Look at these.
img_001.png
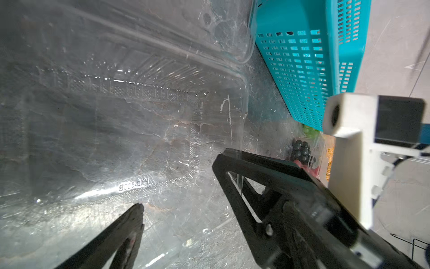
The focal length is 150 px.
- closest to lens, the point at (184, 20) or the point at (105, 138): the point at (105, 138)
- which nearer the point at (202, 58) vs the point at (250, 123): the point at (202, 58)
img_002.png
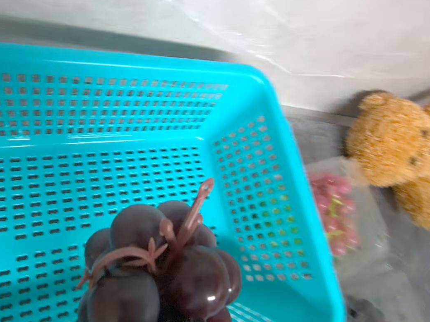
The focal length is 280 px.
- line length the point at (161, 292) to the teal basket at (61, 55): 196 mm
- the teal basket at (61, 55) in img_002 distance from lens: 201 mm
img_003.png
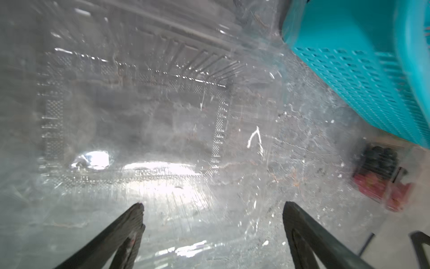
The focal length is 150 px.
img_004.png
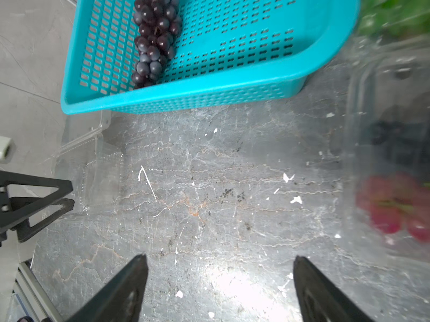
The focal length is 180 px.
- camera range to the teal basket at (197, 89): 141 mm
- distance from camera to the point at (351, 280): 158 mm
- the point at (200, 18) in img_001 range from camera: 155 mm
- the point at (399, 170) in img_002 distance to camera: 501 mm
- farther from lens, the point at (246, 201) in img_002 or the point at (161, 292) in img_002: the point at (246, 201) in img_002
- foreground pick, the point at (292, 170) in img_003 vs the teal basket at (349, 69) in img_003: the teal basket at (349, 69) in img_003
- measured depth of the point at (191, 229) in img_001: 194 mm
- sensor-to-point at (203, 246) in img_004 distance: 239 mm
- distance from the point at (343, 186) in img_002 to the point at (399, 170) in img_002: 161 mm
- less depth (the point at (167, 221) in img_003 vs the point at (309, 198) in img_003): the point at (167, 221) in img_003
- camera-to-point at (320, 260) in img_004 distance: 172 mm
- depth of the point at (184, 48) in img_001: 147 mm
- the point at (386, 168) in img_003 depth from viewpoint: 309 mm
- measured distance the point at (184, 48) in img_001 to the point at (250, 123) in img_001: 153 mm
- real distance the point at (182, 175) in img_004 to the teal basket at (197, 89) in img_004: 155 mm
